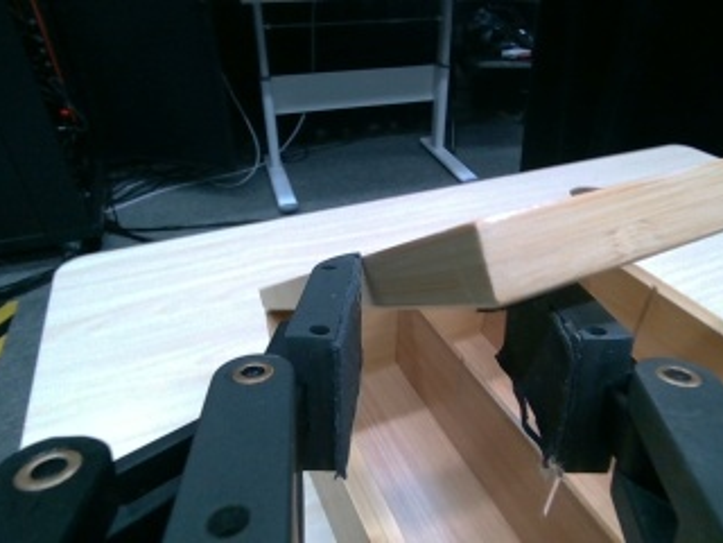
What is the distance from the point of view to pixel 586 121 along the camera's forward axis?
1.624 m

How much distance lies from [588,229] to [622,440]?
0.106 feet

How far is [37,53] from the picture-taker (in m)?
1.567

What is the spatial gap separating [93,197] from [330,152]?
1.010 meters

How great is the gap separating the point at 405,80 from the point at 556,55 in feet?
2.197

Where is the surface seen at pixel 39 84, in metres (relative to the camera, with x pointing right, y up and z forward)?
(-0.853, 0.496, 1.353)

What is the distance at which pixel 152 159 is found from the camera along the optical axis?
1985 mm

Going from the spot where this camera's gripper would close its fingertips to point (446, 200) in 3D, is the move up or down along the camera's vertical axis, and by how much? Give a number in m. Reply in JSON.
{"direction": "up", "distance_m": 0.087}

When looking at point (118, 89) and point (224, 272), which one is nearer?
point (224, 272)

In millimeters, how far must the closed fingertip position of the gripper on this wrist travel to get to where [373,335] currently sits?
200

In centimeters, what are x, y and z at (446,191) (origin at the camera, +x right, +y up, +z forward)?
(9.9, 9.3, 56.4)

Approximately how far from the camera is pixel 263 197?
191.2cm

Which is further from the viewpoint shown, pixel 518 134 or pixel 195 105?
pixel 518 134

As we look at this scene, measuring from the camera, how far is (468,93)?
229.0 cm

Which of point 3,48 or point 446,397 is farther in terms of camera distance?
point 3,48

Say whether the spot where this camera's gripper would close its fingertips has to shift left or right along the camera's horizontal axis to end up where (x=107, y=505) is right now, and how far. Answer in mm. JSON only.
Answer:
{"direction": "left", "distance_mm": 47}

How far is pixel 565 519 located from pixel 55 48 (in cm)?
201.9

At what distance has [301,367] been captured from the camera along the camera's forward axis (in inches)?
3.02

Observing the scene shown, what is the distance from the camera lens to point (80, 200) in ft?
4.947

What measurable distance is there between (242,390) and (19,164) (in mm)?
1644

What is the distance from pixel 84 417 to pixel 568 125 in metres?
1.685

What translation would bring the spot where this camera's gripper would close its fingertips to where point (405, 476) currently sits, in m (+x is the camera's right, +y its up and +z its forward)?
(0.008, -0.107, 0.160)

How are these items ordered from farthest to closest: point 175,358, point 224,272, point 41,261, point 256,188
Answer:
point 256,188 → point 41,261 → point 224,272 → point 175,358

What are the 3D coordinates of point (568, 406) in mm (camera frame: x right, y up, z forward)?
(32, -21, 74)

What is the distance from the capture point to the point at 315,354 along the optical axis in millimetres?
76

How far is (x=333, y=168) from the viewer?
7.032 feet

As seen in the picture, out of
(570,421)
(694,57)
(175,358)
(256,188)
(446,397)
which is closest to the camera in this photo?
(570,421)
